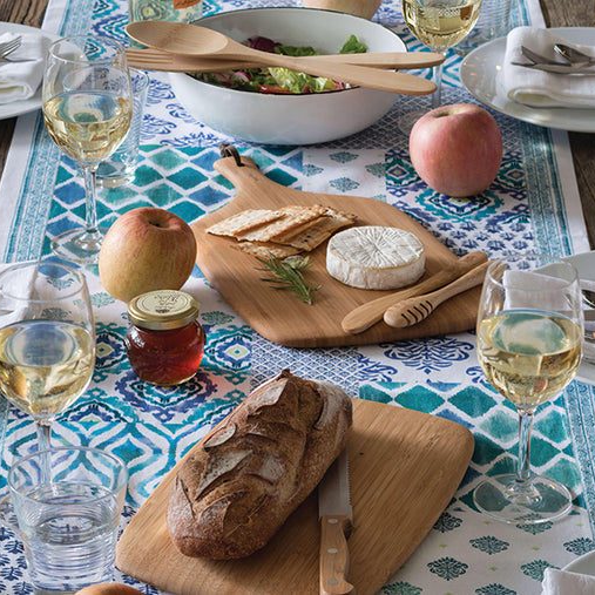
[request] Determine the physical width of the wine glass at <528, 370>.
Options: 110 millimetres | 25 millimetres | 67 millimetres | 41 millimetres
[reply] 67 millimetres
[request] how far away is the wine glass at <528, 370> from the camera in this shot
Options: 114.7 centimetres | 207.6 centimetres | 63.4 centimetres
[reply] 114.7 centimetres
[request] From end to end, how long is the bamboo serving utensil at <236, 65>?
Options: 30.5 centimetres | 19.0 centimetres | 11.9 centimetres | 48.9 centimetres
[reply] 30.5 centimetres
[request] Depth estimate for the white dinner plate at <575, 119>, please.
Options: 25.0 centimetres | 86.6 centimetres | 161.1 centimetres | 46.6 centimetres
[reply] 161.1 centimetres
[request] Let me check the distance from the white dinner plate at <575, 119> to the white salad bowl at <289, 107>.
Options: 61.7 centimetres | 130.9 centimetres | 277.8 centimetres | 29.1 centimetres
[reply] 29.1 centimetres
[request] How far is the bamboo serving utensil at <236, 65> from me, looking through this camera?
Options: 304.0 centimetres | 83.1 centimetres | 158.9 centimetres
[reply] 158.9 centimetres
